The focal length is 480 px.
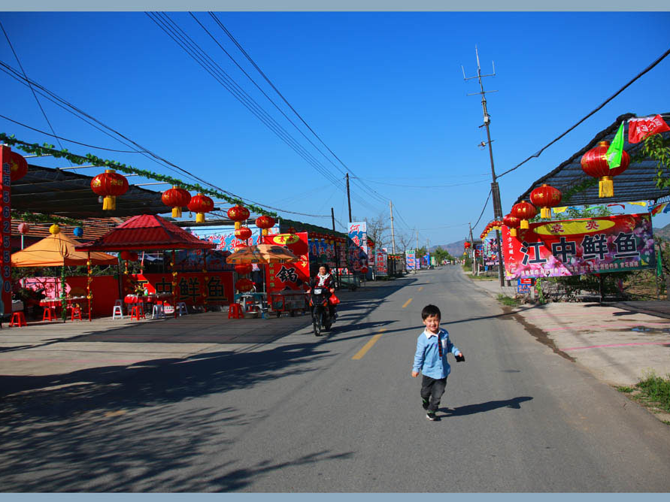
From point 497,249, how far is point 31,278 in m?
29.5

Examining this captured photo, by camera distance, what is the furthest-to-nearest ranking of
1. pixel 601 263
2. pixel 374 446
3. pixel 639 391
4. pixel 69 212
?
pixel 69 212, pixel 601 263, pixel 639 391, pixel 374 446

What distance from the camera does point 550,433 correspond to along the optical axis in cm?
463

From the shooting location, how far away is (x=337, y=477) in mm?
3795

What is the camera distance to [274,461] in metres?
4.15

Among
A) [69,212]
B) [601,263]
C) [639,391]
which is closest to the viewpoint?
[639,391]

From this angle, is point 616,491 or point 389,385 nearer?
point 616,491

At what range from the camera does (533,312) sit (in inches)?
598

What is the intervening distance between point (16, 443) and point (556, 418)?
5625mm

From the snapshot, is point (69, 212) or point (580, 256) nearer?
point (580, 256)

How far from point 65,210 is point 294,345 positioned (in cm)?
1346

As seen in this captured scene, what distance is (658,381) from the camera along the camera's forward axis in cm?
594

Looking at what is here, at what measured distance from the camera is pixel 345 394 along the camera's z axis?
6.24 meters

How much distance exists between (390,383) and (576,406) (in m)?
2.36

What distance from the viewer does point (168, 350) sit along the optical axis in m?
10.3

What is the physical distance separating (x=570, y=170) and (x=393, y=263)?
163 feet

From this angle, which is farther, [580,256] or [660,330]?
[580,256]

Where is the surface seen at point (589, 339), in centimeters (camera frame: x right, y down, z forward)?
(519, 180, 967)

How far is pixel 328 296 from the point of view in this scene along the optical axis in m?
12.1

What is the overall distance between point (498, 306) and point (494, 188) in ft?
34.6

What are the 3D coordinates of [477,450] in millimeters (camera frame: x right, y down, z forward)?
(1276, 1792, 4274)

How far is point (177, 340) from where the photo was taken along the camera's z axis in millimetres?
11722

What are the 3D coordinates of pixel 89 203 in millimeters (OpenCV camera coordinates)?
(-9123, -1774, 17863)
